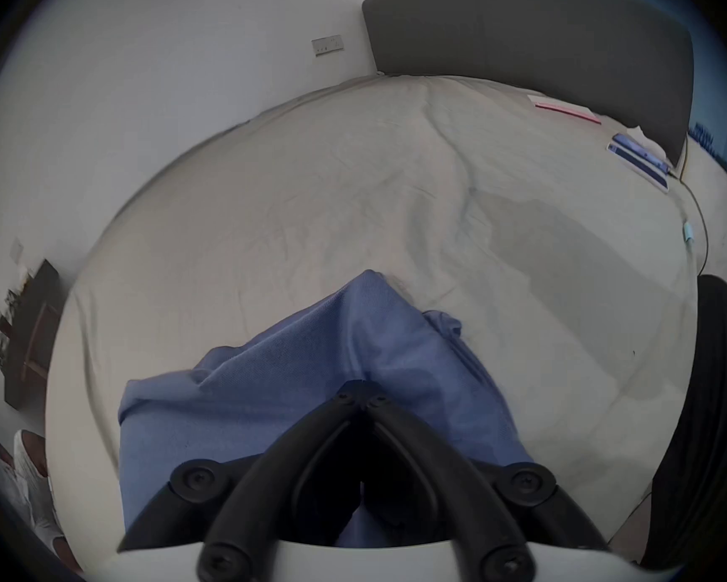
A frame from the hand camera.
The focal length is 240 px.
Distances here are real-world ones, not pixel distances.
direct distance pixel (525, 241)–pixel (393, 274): 112 millimetres
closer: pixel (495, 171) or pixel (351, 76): pixel (495, 171)
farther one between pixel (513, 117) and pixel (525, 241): pixel (513, 117)
